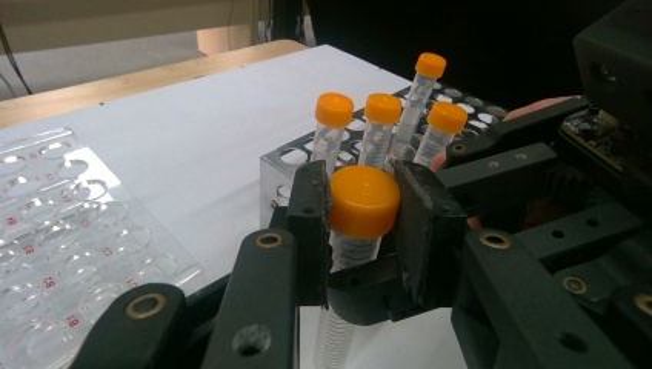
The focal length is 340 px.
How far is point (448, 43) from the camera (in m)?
1.055
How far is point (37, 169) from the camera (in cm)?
19.5
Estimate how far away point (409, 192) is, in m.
0.088
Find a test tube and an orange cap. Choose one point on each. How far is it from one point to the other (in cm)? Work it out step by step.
Test tube: at (334, 111), depth ≈ 18.2 cm
Orange cap: at (365, 194), depth ≈ 8.9 cm
Gap in the image plane ≈ 4.3 cm
Depth gap = 18.2 − 8.9 = 9.3 cm
Distance = √(gap in the image plane² + depth gap²) = √(4.3² + 9.3²) = 10.2 cm
